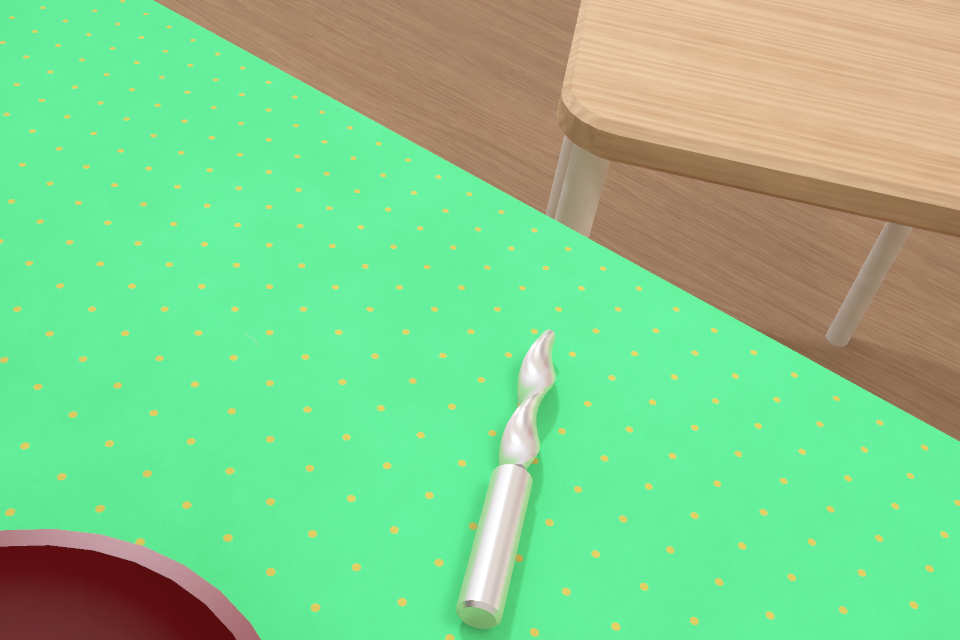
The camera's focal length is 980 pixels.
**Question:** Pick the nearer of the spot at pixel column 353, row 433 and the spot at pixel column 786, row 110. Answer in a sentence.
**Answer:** It looks like the spot at pixel column 353, row 433 is nearer.

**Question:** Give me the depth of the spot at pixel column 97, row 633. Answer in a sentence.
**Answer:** I'd estimate 156 mm.

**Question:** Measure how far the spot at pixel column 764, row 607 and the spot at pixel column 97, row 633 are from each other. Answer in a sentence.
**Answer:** That's roughly 121 mm.

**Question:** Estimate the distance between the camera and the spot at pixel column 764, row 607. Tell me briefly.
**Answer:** 190 mm, roughly.

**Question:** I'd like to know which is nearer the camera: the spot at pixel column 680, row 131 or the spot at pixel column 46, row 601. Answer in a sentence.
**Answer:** The spot at pixel column 46, row 601 is closer.

